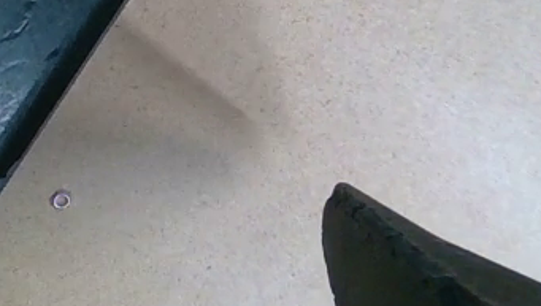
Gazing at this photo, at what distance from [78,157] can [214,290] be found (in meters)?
0.068

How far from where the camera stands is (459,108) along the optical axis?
0.203 meters

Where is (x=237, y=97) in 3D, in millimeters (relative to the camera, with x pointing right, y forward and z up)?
(-9, 177, 14)

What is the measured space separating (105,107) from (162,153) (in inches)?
0.95

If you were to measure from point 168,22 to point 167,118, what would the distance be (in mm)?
26

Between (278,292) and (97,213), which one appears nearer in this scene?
(97,213)

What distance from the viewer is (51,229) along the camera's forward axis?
15.9cm

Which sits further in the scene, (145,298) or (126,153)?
(145,298)

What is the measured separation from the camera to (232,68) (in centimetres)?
17.2

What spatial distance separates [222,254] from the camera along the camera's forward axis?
0.199 metres

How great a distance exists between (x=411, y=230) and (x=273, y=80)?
7.6cm

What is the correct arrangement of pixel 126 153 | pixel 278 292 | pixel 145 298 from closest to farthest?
pixel 126 153 → pixel 145 298 → pixel 278 292

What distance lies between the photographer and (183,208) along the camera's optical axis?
18.5 centimetres

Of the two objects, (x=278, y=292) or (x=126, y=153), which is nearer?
(x=126, y=153)

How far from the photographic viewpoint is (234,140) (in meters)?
0.184

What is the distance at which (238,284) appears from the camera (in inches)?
8.08

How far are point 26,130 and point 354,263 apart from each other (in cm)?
7.2

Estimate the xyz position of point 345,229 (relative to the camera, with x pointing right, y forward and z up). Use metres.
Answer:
(0.014, 0.135, -0.014)

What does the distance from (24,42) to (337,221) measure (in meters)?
0.072

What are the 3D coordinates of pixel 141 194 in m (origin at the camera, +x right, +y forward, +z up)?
(-0.033, 0.173, -0.010)

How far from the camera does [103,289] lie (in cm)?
18.0

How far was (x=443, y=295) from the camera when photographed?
93 mm

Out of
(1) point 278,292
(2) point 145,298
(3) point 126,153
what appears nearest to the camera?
(3) point 126,153
